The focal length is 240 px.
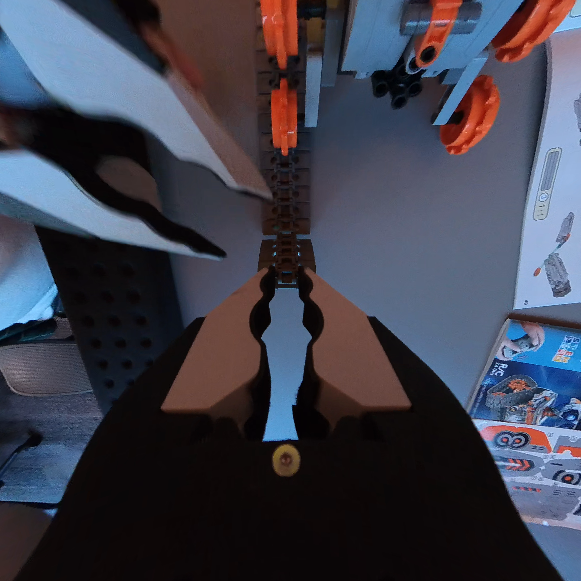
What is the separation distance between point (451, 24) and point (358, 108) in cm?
9.8

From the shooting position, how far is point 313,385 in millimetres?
71

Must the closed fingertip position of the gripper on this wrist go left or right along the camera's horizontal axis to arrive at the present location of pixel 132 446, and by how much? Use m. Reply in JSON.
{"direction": "left", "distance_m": 0.035}

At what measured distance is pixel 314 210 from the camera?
0.636ft

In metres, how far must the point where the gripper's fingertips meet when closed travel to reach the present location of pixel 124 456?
0.116

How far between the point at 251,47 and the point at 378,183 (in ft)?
0.418

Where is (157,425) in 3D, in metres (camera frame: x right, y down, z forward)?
(-0.033, 0.033, 0.060)

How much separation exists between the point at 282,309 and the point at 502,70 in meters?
0.226

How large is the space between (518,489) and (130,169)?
450 millimetres

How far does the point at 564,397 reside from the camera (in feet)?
0.722

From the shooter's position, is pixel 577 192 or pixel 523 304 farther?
pixel 523 304

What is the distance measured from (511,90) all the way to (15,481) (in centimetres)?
234.6

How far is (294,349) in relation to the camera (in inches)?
9.10

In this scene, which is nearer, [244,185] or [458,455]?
[458,455]

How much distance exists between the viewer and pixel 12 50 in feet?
0.270

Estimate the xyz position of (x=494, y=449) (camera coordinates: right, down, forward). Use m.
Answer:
(0.203, 0.158, 0.242)

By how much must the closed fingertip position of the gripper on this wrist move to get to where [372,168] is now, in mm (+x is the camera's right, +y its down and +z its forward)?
(63, -78, 29)

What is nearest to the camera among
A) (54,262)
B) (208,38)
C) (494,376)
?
(208,38)

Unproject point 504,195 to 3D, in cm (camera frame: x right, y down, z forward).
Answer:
(15.9, -7.1, 18.1)

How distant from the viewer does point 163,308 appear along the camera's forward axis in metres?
0.210

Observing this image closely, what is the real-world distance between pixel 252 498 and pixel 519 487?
36.4cm

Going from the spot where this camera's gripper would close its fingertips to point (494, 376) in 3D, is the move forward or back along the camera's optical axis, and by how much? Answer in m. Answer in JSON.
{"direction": "forward", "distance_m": 0.067}

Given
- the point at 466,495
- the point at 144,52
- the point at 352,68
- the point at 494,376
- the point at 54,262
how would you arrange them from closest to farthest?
1. the point at 466,495
2. the point at 144,52
3. the point at 352,68
4. the point at 54,262
5. the point at 494,376

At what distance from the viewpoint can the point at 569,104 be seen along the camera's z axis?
157mm

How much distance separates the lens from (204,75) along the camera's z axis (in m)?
0.172

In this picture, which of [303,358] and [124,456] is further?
[303,358]

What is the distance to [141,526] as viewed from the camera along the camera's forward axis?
42 millimetres
